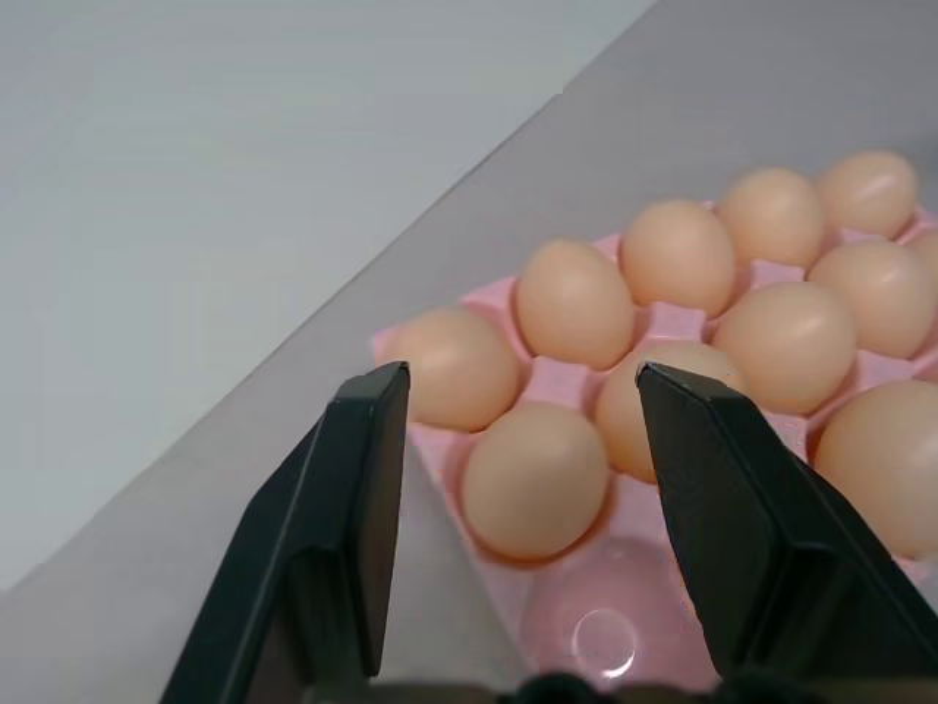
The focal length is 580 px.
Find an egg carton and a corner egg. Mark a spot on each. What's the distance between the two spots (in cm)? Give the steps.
Egg carton: pixel (601, 612), depth ~ 14.7 cm
Corner egg: pixel (535, 475), depth ~ 14.4 cm
Gap in the image plane ~ 4.0 cm
Depth gap = 14.7 - 14.4 = 0.3 cm
Straight-line distance = sqrt(gap in the image plane**2 + depth gap**2) = sqrt(4.0**2 + 0.3**2) = 4.0 cm
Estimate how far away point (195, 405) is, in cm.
20.6
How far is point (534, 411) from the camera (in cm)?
15.5
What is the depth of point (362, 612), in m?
0.066
